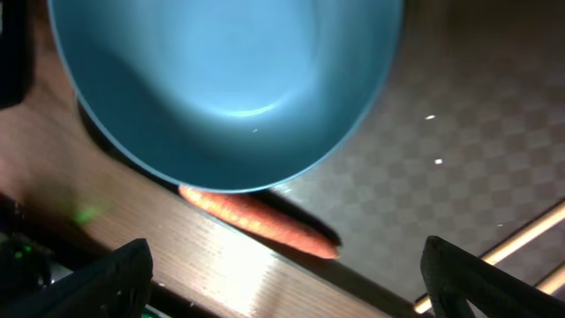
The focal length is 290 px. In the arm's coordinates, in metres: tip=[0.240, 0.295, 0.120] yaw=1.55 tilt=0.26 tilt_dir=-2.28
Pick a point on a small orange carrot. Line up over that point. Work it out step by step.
Small orange carrot: at (244, 212)
Spot straight below the gripper: (314, 159)
Gap right in the image ≈ -0.050 m
Gap up in the image ≈ -0.039 m
Image right, in the arm's axes = (cos(yaw), sin(yaw)) = (cos(1.55), sin(1.55)) = (0.021, 1.000)
Image up, in the arm's axes = (-sin(yaw), cos(yaw)) = (-1.000, 0.021)
Move = gap right × image right + gap up × image up = -0.050 × (0.021, 1.000) + (-0.039) × (-1.000, 0.021) = (0.038, -0.051) m
New position = tip + move = (0.240, 0.295) + (0.038, -0.051) = (0.278, 0.244) m
Length of the move = √(0.038² + (-0.051)²) = 0.064 m
Lined up before the move (within 0.02 m)? 0.064 ≥ 0.02, so no
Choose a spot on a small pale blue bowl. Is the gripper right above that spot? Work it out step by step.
Small pale blue bowl: at (228, 87)
Spot straight below the gripper: (314, 159)
Gap right in the image ≈ -0.065 m
Gap up in the image ≈ 0.053 m
Image right, in the arm's axes = (cos(yaw), sin(yaw)) = (cos(1.55), sin(1.55)) = (0.021, 1.000)
Image up, in the arm's axes = (-sin(yaw), cos(yaw)) = (-1.000, 0.021)
Move = gap right × image right + gap up × image up = -0.065 × (0.021, 1.000) + 0.053 × (-1.000, 0.021) = (-0.054, -0.064) m
New position = tip + move = (0.240, 0.295) + (-0.054, -0.064) = (0.186, 0.231) m
Length of the move = √((-0.054)² + (-0.064)²) = 0.084 m
Lined up (within 0.02 m)? 0.084 ≥ 0.02, so no
